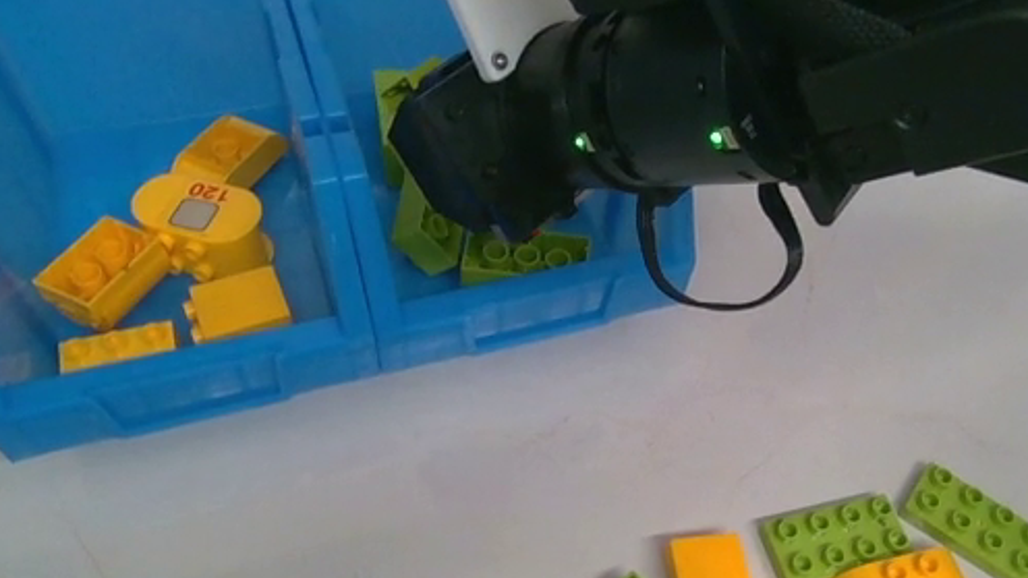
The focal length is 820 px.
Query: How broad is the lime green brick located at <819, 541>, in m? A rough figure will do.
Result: Approx. 0.03 m
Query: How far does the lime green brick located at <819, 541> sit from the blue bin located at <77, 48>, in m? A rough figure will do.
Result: Approx. 0.45 m
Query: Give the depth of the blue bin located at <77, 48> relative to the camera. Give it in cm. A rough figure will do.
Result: Approx. 42 cm
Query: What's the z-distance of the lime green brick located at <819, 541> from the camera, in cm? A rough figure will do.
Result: Approx. 36 cm
